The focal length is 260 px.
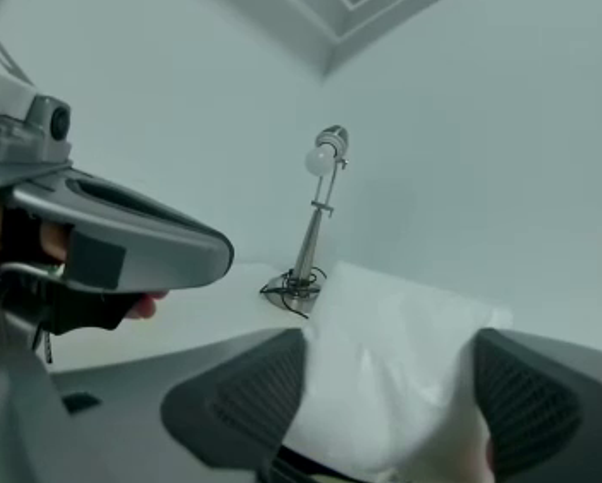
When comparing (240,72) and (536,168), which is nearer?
(536,168)

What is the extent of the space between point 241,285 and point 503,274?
628 millimetres

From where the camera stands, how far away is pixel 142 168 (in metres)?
0.613

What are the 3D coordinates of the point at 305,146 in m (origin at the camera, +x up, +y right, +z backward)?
(0.340, 0.005, -0.906)

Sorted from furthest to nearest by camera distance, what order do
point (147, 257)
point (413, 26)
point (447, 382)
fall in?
point (413, 26) > point (147, 257) > point (447, 382)

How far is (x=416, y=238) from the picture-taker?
586mm

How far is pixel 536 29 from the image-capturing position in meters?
0.340

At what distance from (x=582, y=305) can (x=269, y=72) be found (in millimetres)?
1031

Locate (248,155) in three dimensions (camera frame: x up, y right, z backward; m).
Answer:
(0.258, -0.167, -0.785)

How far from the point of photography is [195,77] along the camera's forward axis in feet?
2.002

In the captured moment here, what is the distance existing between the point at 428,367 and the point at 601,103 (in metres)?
0.698

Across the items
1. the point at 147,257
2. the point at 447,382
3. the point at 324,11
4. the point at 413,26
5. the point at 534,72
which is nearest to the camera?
the point at 447,382

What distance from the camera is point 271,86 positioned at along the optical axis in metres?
0.748

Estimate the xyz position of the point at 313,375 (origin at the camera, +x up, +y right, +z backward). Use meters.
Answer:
(-0.054, 0.003, -0.102)

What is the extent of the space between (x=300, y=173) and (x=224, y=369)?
903 mm

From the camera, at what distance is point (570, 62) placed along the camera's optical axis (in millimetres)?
294

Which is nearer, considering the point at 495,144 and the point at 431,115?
the point at 495,144

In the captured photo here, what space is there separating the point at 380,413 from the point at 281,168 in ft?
2.791

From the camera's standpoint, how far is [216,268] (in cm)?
13.2

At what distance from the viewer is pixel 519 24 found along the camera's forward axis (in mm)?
371

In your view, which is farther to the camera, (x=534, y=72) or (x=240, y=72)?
(x=240, y=72)

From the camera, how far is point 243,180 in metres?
0.801

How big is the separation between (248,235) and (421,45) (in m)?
0.813
